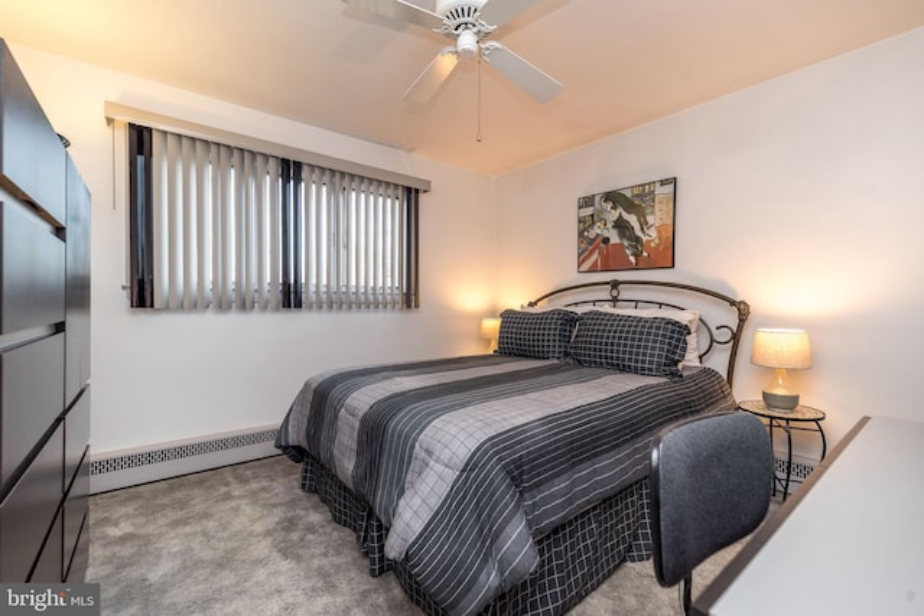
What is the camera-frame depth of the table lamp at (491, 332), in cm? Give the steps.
Edges: (491, 316), (488, 352)
Physical span across the view ~ 35.8 cm
Apparent span = sqrt((491 - 488)**2 + (352 - 316)**2) = 36 px
Focal length ~ 400 px
Depth = focal length * physical span / apparent span = 400 * 35.8 / 36 = 397.8 cm
